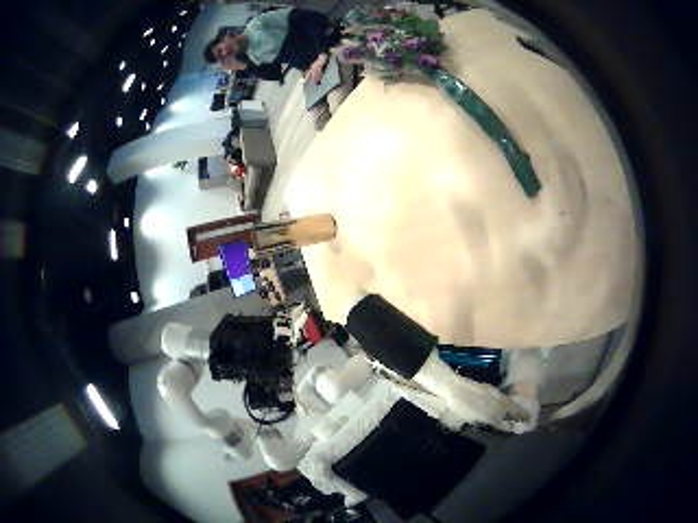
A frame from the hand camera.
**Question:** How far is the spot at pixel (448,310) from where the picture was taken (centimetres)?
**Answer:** The depth is 34.5 centimetres.

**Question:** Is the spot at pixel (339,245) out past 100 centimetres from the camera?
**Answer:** No

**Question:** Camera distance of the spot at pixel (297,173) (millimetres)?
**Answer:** Estimated at 707 millimetres.

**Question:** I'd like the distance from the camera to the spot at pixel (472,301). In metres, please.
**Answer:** Close to 0.295 metres.

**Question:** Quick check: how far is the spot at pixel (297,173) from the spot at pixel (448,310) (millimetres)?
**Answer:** Roughly 789 millimetres.

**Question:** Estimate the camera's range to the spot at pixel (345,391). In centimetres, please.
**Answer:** Approximately 38.5 centimetres.

